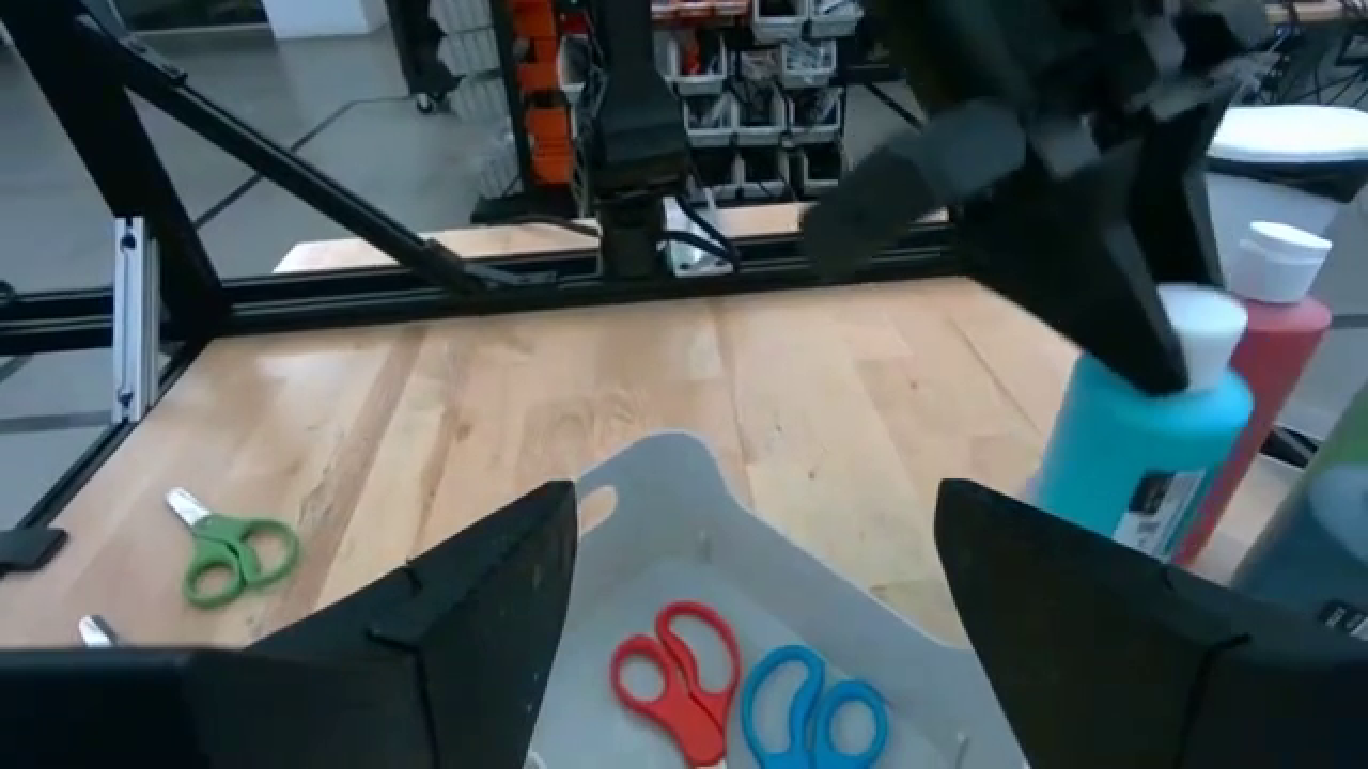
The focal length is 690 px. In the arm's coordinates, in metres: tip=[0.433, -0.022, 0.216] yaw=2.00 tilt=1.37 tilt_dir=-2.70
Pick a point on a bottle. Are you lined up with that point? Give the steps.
Bottle: at (1138, 449)
Going straight down, the gripper lands: below the picture
Gap right in the picture ≈ 0.116 m
Gap up in the picture ≈ 0.077 m
Picture right, in the arm's axes = (cos(yaw), sin(yaw)) = (cos(2.00), sin(2.00)) = (-0.416, 0.909)
Picture up, in the arm's axes = (-sin(yaw), cos(yaw)) = (-0.909, -0.416)
Move = gap right × picture right + gap up × picture up = 0.116 × (-0.416, 0.909) + 0.077 × (-0.909, -0.416) = (-0.118, 0.073) m
Goal = tip + move = (0.433, -0.022) + (-0.118, 0.073) = (0.315, 0.051) m
Distance to move = √((-0.118)² + 0.073²) = 0.139 m
Lined up (within 0.02 m)? 0.139 ≥ 0.02, so no
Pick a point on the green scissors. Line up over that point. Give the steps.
Green scissors: at (225, 554)
Going straight down, the gripper lands: below the picture
Gap right in the picture ≈ -0.277 m
Gap up in the picture ≈ 0.187 m
Picture right, in the arm's axes = (cos(yaw), sin(yaw)) = (cos(2.00), sin(2.00)) = (-0.416, 0.909)
Picture up, in the arm's axes = (-sin(yaw), cos(yaw)) = (-0.909, -0.416)
Move = gap right × picture right + gap up × picture up = -0.277 × (-0.416, 0.909) + 0.187 × (-0.909, -0.416) = (-0.055, -0.330) m
Goal = tip + move = (0.433, -0.022) + (-0.055, -0.330) = (0.378, -0.352) m
Distance to move = √((-0.055)² + (-0.330)²) = 0.335 m
Lined up before the move (within 0.02 m)? 0.335 ≥ 0.02, so no
